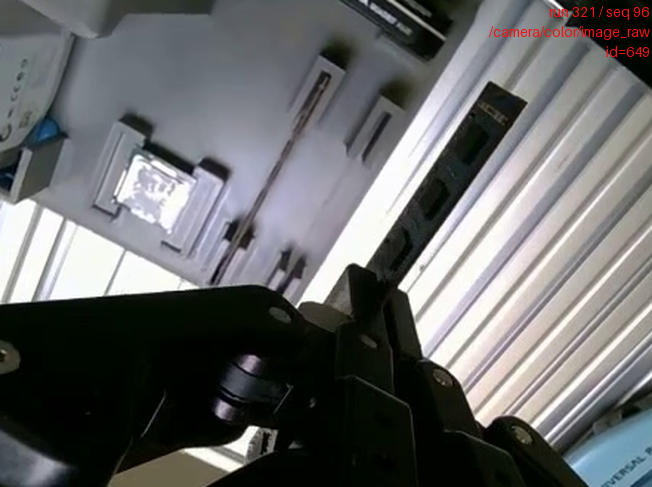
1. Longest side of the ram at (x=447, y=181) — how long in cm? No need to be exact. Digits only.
5
